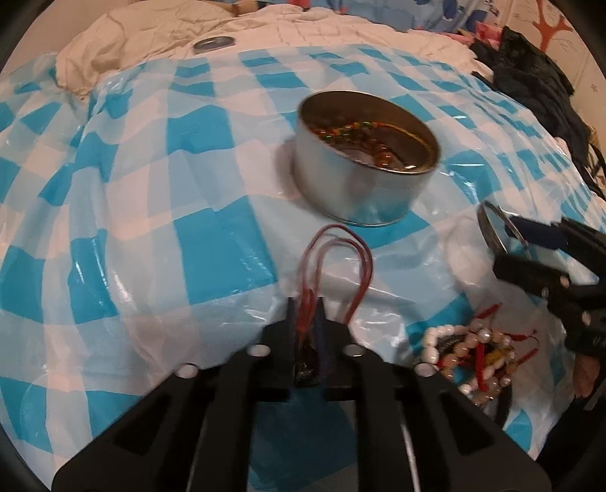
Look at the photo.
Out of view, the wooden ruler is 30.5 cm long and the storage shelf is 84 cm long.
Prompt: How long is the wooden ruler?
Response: 30.5 cm

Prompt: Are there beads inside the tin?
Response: Yes, there are beads inside.

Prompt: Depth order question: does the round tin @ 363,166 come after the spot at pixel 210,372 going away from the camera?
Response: Yes.

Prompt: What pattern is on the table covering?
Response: Checkered

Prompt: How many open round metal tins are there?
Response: One

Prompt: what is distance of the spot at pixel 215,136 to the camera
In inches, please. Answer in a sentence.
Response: It's 6.3 inches away.

